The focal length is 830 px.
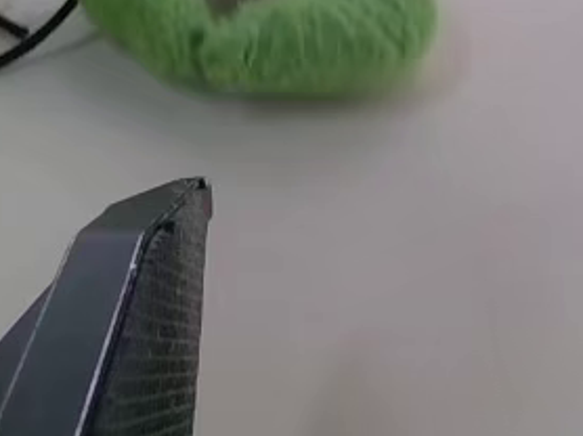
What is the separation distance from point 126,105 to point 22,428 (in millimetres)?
116

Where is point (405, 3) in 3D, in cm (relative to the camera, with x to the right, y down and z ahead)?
(2.3, -4.4, 16.6)

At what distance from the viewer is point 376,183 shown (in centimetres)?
15.7

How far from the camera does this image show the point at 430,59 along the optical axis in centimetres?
18.2

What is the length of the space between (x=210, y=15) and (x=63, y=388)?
0.388 ft

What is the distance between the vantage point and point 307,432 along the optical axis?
0.115m

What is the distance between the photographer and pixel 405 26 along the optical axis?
0.165m

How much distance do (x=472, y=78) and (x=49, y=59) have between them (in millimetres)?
92

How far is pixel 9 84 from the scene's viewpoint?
0.174 meters

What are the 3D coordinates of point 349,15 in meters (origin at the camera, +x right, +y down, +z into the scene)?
(0.012, -0.040, 0.162)

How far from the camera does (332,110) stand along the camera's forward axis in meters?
0.171

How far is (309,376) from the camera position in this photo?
0.120 metres

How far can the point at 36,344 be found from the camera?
68 mm

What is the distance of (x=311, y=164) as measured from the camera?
16.1cm

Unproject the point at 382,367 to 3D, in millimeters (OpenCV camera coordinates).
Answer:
(13, 22, 121)
